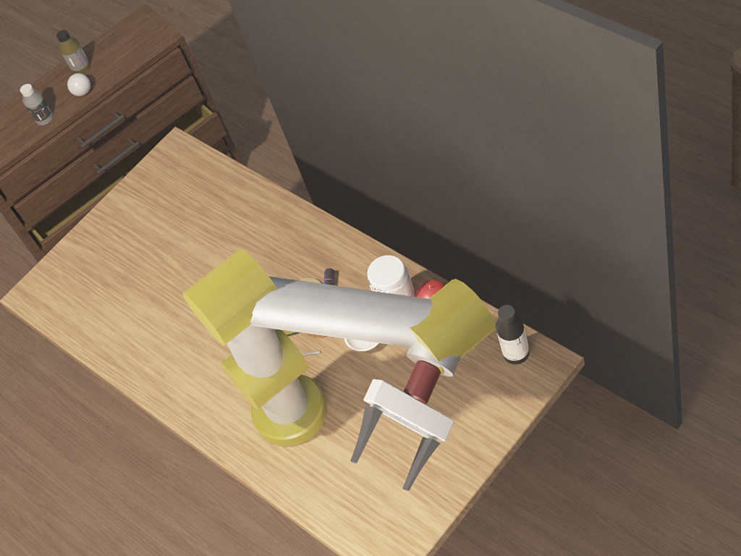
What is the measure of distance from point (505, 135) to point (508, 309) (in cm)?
39.8

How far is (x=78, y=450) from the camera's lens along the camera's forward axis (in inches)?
133.15

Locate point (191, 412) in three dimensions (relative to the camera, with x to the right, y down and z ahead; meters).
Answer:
(-0.345, 0.259, 2.525)

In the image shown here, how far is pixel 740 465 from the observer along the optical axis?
297.0cm

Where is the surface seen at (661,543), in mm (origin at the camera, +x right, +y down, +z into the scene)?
(645, 589, 2910)

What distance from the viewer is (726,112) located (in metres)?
3.54

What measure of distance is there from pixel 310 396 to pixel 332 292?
0.42 m

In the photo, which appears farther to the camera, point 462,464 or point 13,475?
point 13,475

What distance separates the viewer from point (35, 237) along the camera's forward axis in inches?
138.21

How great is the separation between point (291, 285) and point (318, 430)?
1.488 feet

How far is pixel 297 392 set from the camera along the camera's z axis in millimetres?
2378

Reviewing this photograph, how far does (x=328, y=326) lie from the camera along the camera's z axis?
6.809 feet

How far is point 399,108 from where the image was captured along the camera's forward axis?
2.76 m

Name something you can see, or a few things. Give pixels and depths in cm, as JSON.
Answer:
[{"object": "bottle", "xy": [511, 336], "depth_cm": 234.7}]

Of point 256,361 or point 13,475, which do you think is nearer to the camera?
point 256,361

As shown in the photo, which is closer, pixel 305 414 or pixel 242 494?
pixel 305 414

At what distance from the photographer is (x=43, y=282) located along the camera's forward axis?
109.82 inches

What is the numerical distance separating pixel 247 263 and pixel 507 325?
20.93 inches
